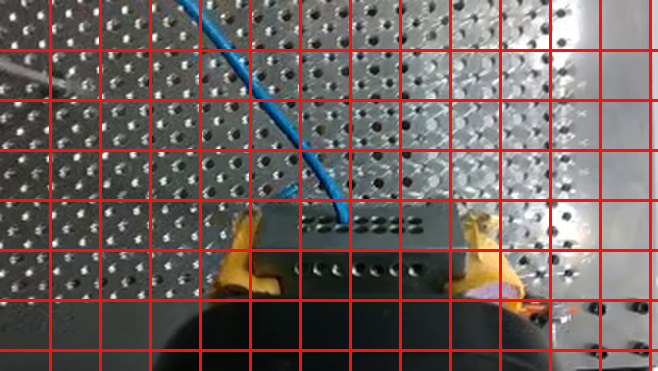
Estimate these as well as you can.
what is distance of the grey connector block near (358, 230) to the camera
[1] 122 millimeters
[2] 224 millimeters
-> 1
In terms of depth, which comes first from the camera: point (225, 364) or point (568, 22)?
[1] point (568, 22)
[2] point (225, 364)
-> 2
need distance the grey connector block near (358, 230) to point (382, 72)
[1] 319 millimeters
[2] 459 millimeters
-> 1
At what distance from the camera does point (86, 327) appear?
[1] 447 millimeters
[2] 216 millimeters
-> 1
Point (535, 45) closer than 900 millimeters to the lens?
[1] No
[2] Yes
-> 2
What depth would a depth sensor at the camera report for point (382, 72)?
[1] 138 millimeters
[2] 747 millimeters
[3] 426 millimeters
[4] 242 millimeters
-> 3
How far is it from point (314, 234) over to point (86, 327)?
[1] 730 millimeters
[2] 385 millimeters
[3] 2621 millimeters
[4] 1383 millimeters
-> 2
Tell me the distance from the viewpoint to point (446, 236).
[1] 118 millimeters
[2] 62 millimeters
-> 1
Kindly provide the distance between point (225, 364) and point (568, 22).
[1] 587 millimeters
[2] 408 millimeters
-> 2
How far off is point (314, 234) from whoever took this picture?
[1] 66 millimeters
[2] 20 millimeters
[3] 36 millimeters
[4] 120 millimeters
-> 4
